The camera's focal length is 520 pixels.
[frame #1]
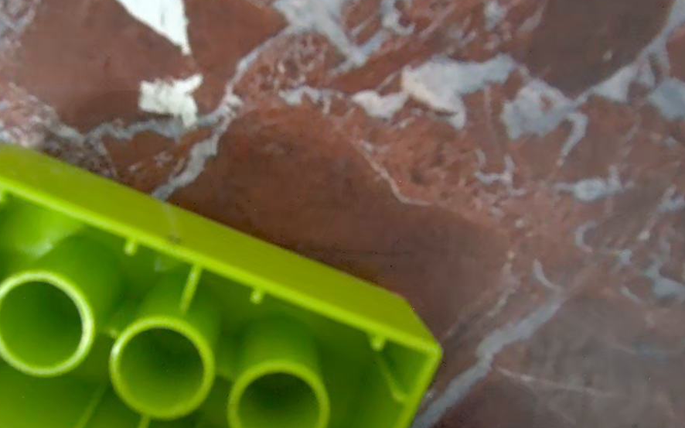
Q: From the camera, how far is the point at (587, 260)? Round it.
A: 4 in.
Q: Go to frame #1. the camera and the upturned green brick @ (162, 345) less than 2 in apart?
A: No.
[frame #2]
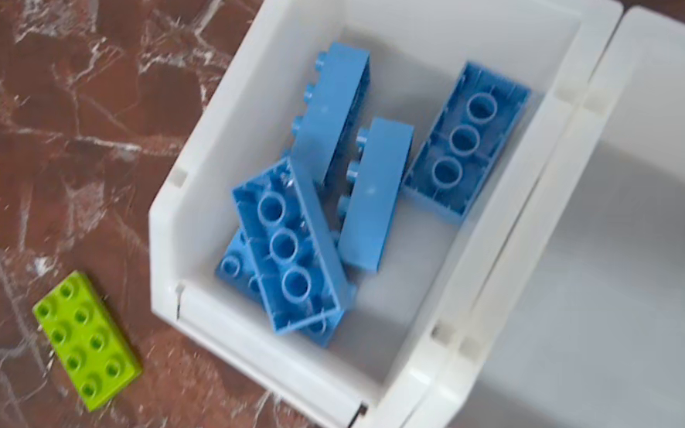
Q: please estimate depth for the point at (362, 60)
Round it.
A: 10 in.
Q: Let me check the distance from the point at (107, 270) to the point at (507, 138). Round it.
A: 8 in.
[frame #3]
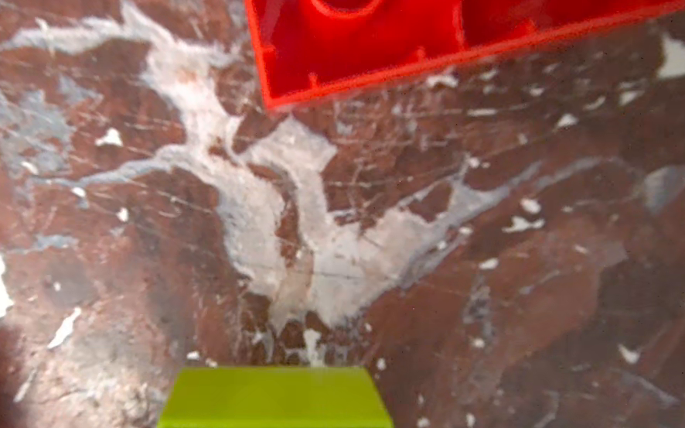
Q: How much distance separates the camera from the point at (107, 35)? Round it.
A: 4 in.
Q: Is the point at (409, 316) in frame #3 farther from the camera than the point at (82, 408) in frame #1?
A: Yes.
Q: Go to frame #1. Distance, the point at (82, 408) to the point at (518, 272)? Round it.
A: 3 in.
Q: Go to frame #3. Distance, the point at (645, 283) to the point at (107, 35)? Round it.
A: 5 in.
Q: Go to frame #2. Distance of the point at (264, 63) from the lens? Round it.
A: 8 in.
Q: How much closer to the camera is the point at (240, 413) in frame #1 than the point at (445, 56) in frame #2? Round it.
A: 8 in.
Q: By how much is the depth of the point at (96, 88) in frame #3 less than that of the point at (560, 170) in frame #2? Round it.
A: 4 in.
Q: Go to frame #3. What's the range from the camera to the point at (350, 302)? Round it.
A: 4 in.
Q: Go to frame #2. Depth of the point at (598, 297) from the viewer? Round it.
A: 10 in.
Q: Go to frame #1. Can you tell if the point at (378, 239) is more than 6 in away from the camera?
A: No.
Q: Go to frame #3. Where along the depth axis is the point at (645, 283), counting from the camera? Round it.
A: 4 in.
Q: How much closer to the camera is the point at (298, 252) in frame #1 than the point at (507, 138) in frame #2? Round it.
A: 6 in.
